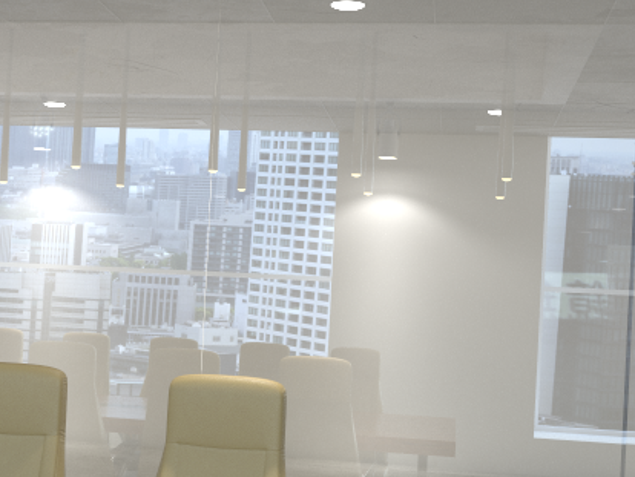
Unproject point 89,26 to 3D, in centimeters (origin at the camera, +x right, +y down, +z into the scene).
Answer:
(-115, -107, 683)

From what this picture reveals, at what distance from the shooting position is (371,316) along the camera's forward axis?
6601 millimetres

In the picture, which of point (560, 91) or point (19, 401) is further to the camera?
point (560, 91)

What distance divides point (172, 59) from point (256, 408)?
245 cm

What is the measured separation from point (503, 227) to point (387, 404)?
1.00 meters

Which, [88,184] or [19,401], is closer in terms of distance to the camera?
[19,401]

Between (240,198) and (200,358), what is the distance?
0.81 meters

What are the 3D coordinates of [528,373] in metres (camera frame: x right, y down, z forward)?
(0.98, 0.63, 6.52)

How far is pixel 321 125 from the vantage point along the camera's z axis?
6.68 metres

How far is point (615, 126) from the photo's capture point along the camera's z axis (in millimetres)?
6550

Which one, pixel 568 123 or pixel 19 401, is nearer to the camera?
pixel 19 401

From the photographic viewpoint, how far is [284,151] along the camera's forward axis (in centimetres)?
670

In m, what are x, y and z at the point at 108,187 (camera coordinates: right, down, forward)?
(-1.05, -0.26, 6.77)

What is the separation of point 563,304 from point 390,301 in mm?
795

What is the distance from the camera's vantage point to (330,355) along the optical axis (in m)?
6.61

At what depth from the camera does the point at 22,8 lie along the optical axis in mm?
6872

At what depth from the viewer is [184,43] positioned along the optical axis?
6.78 metres

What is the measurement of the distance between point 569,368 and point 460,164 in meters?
1.08

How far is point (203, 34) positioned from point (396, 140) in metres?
1.09

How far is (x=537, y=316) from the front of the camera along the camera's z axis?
6528 mm

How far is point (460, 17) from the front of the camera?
6.65 m
